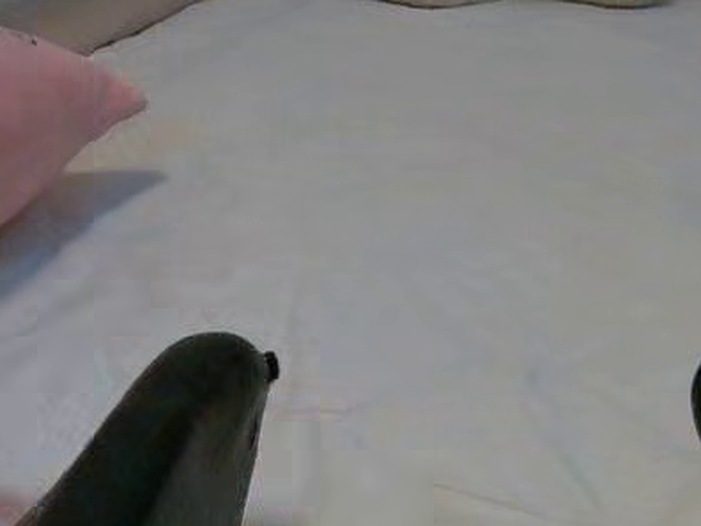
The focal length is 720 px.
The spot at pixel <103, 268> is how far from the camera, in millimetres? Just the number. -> 445
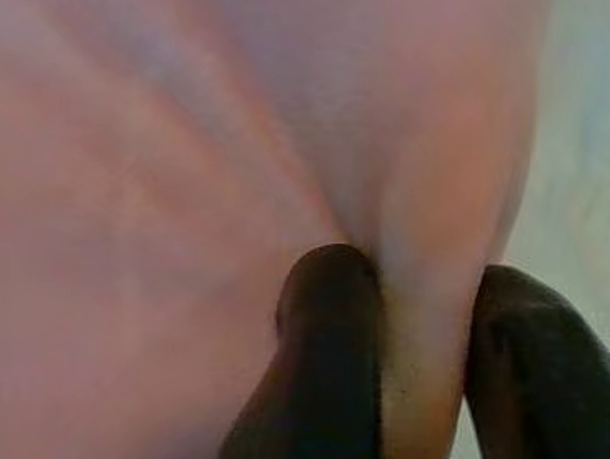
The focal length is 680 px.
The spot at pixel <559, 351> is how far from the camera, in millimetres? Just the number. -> 70
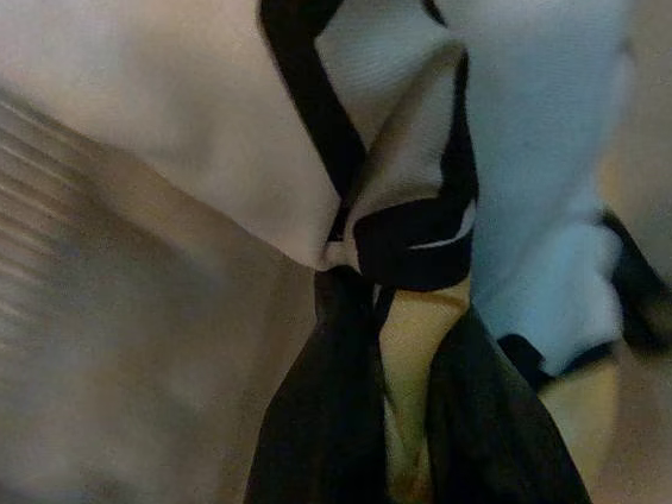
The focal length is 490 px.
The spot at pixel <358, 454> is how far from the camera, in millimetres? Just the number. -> 60
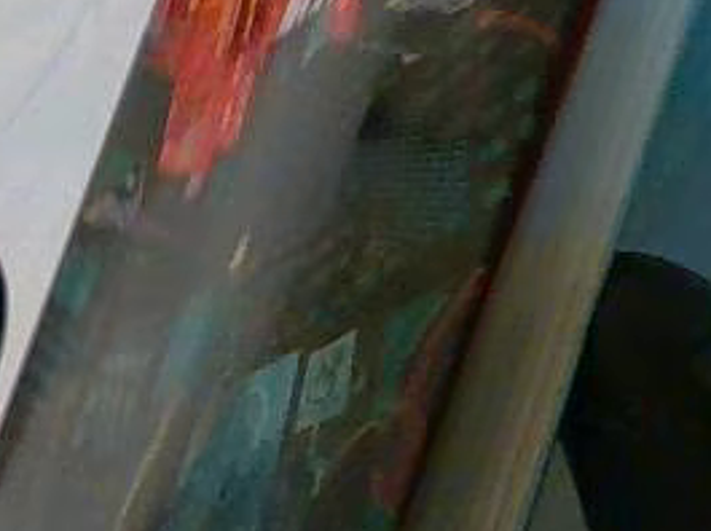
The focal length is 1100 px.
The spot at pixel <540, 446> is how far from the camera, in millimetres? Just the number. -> 84
